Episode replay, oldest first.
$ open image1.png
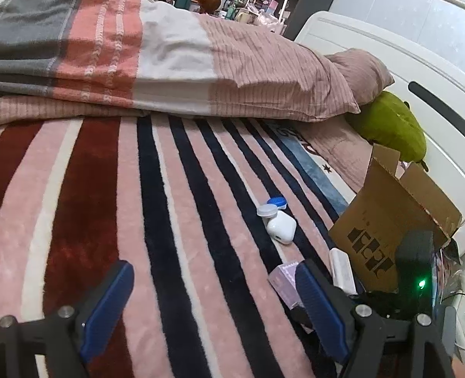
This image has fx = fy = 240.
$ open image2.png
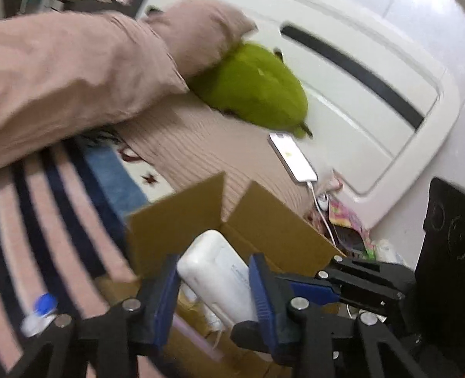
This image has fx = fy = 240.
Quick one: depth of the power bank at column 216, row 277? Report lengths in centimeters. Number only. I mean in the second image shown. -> 10.4
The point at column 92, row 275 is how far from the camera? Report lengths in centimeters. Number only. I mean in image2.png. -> 26.5
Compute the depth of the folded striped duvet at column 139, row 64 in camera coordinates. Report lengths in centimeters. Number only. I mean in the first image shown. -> 38.6
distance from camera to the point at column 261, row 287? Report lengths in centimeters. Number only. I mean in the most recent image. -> 9.2
